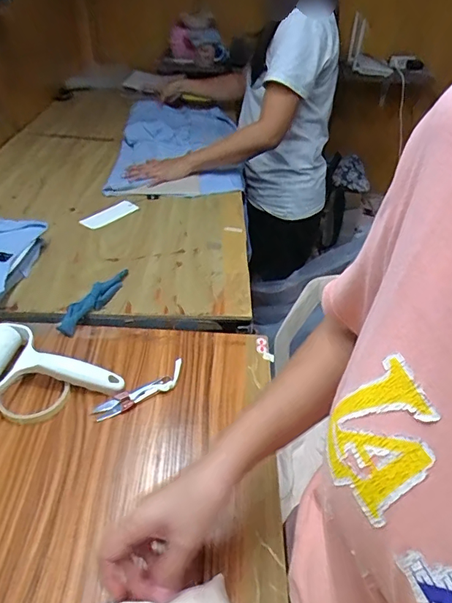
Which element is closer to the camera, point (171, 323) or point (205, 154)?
point (171, 323)

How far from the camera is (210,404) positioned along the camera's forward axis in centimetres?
57.3

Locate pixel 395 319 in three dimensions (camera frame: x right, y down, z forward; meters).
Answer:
(0.086, 0.009, 0.234)

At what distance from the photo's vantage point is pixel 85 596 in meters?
0.40

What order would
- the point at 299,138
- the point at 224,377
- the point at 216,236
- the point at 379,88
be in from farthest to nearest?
the point at 379,88, the point at 299,138, the point at 216,236, the point at 224,377

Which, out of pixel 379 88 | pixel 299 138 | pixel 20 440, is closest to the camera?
pixel 20 440

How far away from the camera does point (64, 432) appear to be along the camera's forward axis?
528 millimetres

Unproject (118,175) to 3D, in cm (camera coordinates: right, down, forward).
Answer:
(-25.1, -29.6, 107.5)

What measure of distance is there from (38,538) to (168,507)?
165 mm

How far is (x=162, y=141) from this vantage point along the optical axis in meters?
1.22

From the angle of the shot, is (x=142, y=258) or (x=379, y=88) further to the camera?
(x=379, y=88)

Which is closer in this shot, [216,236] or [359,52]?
[216,236]

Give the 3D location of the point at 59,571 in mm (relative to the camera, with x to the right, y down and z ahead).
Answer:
(-150, 244, 414)

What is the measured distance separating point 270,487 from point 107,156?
3.197ft

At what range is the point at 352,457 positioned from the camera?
228mm

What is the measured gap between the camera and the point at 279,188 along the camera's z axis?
4.081ft

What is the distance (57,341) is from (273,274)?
2.705 feet

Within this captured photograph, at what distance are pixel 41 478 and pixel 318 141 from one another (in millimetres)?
1025

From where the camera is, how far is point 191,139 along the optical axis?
4.180ft

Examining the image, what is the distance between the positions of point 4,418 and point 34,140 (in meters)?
0.90

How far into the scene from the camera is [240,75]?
66.93 inches

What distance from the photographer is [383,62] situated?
1860 millimetres

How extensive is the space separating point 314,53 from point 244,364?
0.77 metres
